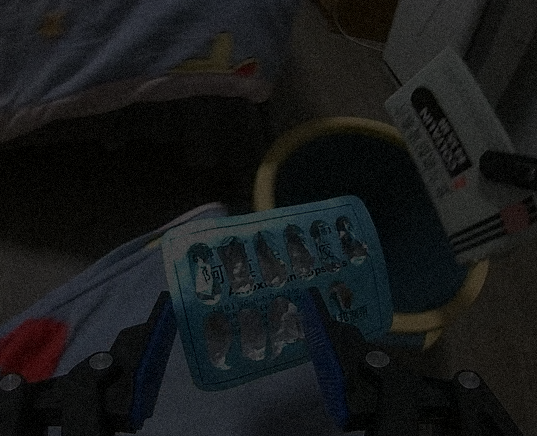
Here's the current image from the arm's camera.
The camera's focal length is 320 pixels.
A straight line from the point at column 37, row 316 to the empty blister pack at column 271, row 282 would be 22 cm long.
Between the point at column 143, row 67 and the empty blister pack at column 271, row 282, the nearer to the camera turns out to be the empty blister pack at column 271, row 282.
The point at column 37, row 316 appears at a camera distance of 21 cm.
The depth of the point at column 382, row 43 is 120 cm.
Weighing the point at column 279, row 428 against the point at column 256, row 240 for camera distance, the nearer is the point at column 256, row 240.
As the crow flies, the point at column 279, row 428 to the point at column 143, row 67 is 33 cm.
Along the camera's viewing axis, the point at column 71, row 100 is 30 cm out.
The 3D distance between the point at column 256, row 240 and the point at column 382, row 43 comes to 141 cm.
